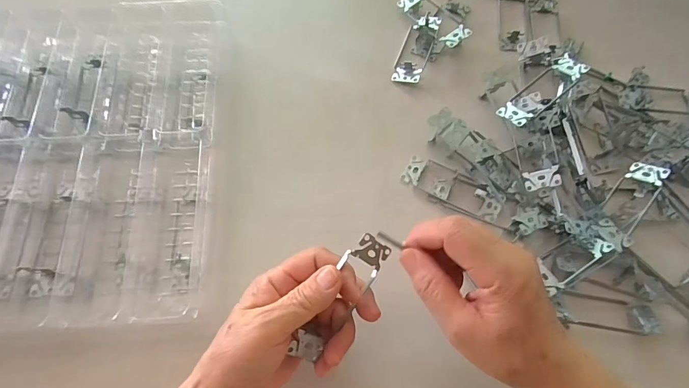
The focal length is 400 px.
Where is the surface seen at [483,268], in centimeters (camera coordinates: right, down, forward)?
(8.9, 4.7, 24.7)

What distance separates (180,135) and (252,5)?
0.668 feet

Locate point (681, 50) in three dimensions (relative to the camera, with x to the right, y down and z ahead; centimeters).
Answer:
(45.4, -19.3, 52.7)

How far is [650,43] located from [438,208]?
43.6cm

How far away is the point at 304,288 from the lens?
0.276 meters

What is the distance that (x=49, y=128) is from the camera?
393mm

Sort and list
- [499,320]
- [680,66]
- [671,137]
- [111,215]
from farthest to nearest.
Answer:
[680,66], [671,137], [111,215], [499,320]

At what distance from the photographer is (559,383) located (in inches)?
9.73

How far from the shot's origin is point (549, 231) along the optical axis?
39.2cm

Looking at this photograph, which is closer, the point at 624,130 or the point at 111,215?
the point at 111,215

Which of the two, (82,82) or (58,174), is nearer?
(58,174)

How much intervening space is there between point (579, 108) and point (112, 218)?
0.497 m

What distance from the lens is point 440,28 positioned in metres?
0.479

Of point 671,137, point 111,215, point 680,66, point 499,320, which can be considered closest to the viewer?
point 499,320

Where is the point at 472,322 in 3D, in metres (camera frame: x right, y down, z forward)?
(0.083, 0.083, 0.251)

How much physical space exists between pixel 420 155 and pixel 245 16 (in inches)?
10.71

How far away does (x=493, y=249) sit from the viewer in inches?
10.00

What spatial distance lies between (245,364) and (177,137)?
24.1 centimetres

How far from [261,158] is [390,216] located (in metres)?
0.149

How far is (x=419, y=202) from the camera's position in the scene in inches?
16.05

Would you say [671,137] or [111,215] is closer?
[111,215]

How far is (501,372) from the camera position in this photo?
251 millimetres

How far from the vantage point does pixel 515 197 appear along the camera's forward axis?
399 millimetres
